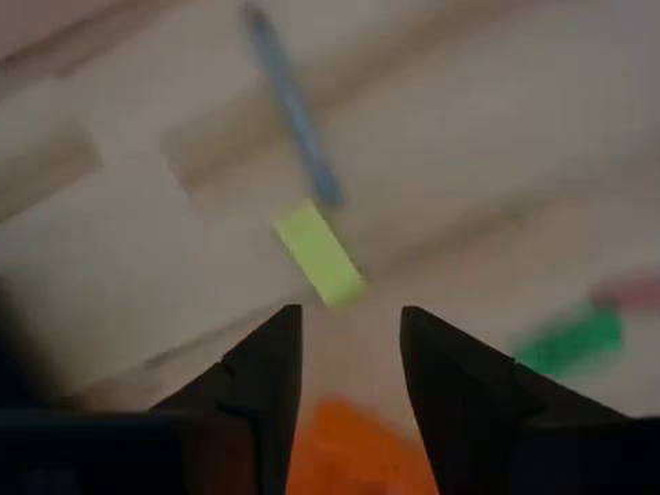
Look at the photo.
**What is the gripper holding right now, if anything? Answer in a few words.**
Nothing between its fingers

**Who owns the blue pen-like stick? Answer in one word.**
Unknown

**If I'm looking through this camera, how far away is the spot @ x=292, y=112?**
Around 0.192 m.

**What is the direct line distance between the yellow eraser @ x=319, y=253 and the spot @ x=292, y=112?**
They're about 0.063 m apart.

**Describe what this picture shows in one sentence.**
A dim, blurry view past two dark gripper fingers shows a wood-patterned surface with a yellow-green block, a thin blue stick, and green, reddish and orange objects on it.

